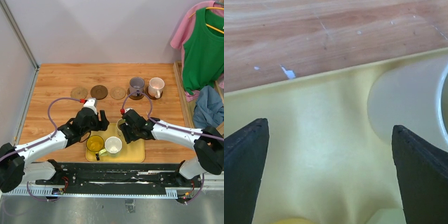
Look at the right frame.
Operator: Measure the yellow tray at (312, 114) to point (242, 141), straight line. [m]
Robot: About 0.13m apart.
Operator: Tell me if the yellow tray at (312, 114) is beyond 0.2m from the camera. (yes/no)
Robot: yes
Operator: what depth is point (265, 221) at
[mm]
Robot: Estimated at 227mm.
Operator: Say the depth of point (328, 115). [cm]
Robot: That's 25cm.
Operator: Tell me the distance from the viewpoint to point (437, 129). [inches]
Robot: Estimated at 7in.
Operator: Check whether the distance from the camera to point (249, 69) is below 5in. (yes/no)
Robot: no
